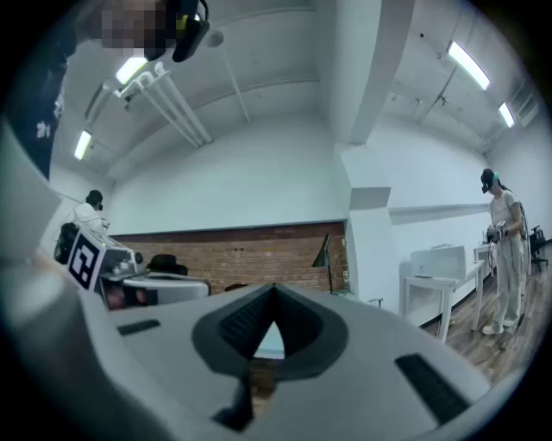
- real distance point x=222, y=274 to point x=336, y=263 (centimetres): 114.6
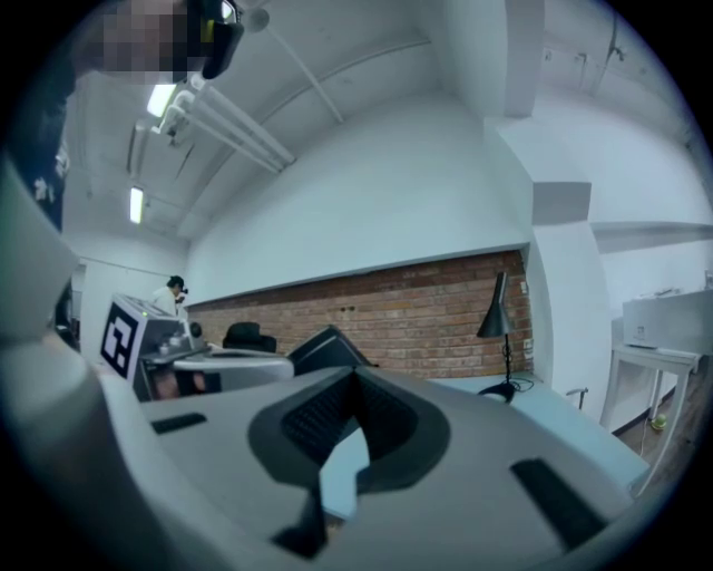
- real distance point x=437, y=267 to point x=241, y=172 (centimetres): 260.0
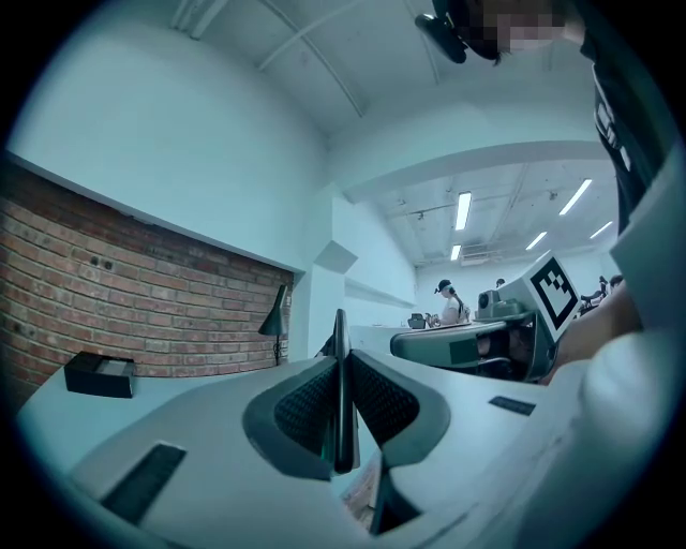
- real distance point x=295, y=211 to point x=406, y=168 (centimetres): 85.9
